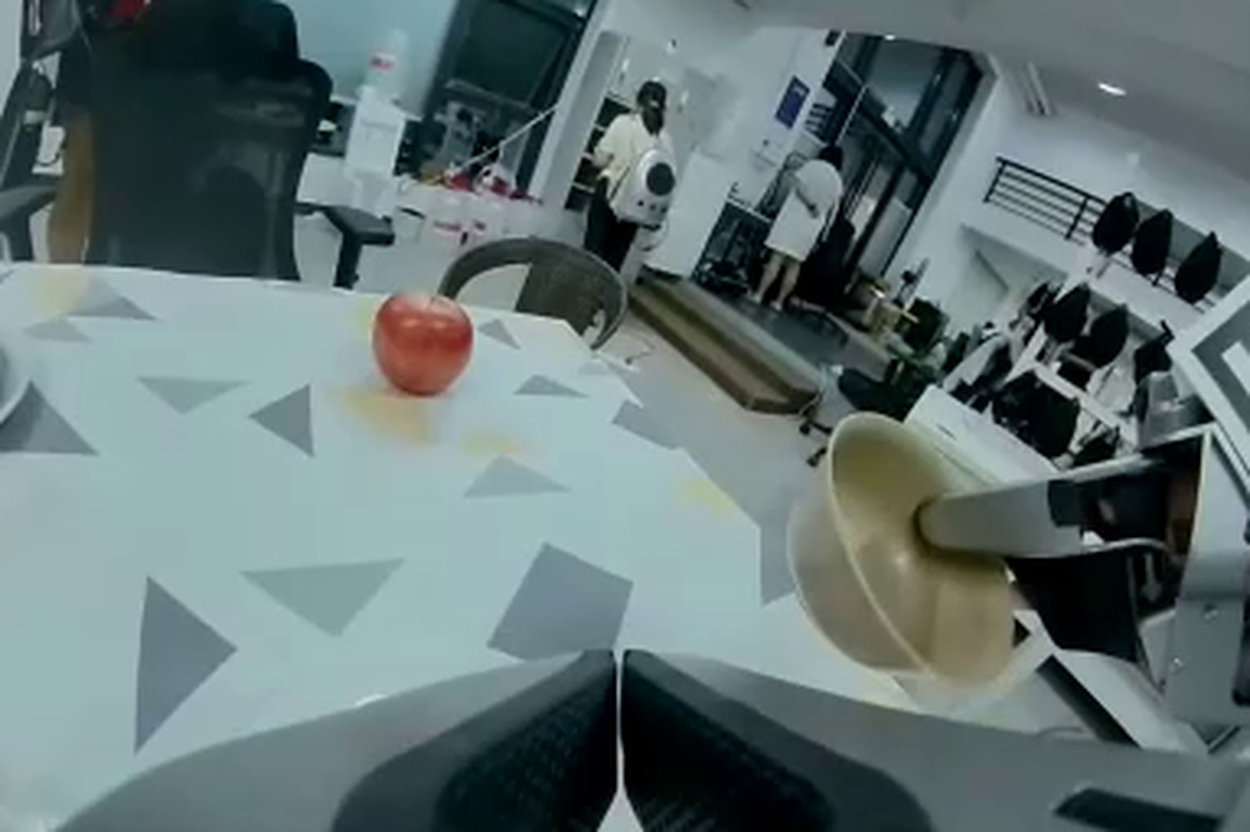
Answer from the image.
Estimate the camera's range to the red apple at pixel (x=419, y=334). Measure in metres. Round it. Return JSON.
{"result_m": 0.35}

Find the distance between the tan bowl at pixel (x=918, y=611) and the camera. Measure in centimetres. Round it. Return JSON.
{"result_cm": 19}

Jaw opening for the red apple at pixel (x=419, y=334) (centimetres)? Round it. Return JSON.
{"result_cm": 7}

